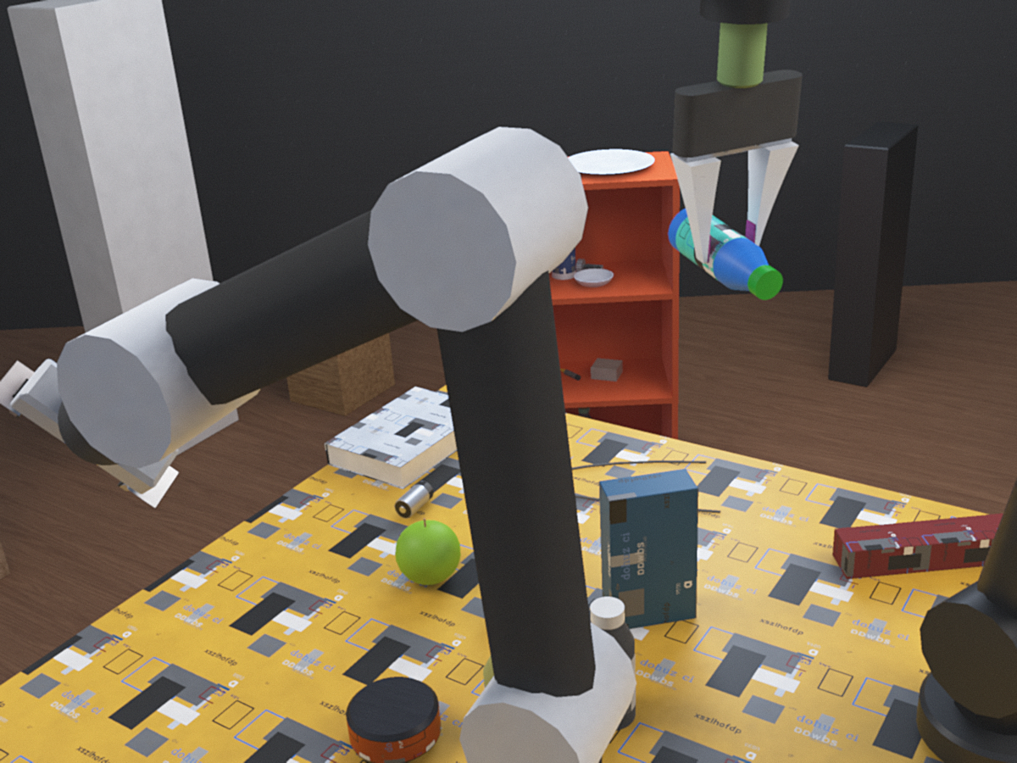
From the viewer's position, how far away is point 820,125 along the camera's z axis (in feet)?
13.328

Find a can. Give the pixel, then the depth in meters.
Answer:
(393, 720), 1.011 meters

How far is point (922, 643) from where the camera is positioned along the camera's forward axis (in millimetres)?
965

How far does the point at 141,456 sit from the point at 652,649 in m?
0.609

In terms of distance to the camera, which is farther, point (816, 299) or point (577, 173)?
point (816, 299)

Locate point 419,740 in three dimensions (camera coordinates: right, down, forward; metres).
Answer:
(-0.079, 0.320, 1.005)

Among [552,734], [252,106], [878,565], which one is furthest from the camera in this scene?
[252,106]

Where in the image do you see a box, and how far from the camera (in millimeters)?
(650, 546), 1121 millimeters

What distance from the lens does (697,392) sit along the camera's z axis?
362.0 cm

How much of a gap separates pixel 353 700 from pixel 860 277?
276.2cm

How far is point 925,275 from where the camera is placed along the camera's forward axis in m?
4.303

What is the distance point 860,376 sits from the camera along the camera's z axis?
3571 millimetres

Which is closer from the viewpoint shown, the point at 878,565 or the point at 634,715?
the point at 634,715

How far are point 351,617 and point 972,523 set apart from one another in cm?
68.3

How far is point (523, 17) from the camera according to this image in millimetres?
3919

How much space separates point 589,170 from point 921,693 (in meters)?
1.938

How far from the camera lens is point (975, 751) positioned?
37.01 inches

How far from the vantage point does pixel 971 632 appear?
916mm

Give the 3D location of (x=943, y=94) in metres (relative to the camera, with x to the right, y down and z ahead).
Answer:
(1.547, -1.020, 4.008)
